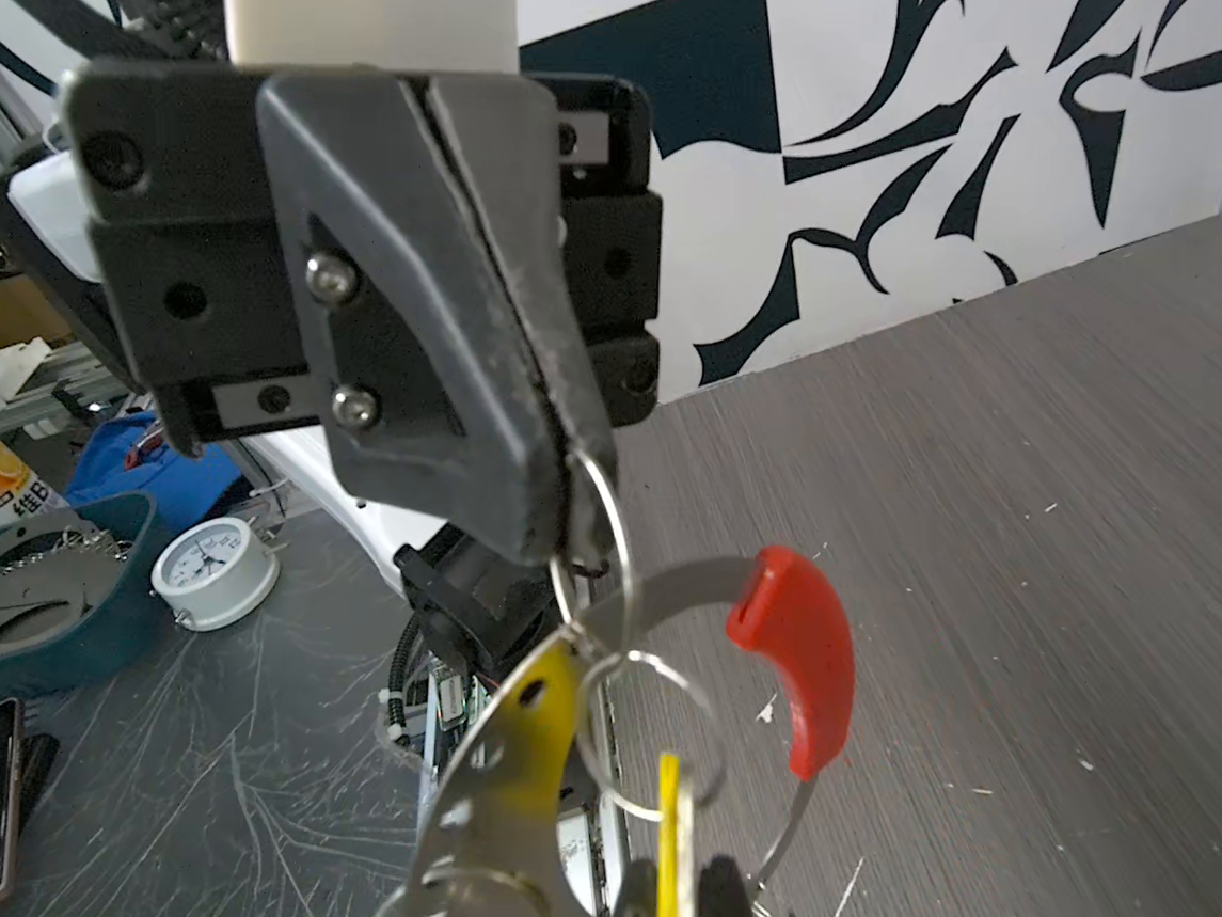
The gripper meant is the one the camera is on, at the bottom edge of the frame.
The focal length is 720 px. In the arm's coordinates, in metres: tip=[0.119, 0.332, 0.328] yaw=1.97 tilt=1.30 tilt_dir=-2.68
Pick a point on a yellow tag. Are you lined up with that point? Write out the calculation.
Yellow tag: at (664, 906)
Going straight down, the gripper lands: below the picture
Gap right in the picture ~ 0.001 m
Gap up in the picture ~ -0.005 m, after correcting for the viewing angle (in raw pixels, the point is above the landing spot)
Picture right, in the arm's axes = (cos(yaw), sin(yaw)) = (cos(1.97), sin(1.97)) = (-0.389, 0.921)
Picture up, in the arm's axes = (-sin(yaw), cos(yaw)) = (-0.921, -0.389)
Move = gap right * picture right + gap up * picture up = 0.001 * (-0.389, 0.921) + (-0.005) * (-0.921, -0.389) = (0.004, 0.003) m
New position = tip + move = (0.119, 0.332) + (0.004, 0.003) = (0.123, 0.335) m
Length of the move = sqrt(0.004**2 + 0.003**2) = 0.005 m
Lined up (within 0.02 m)? 0.005 < 0.02, so yes
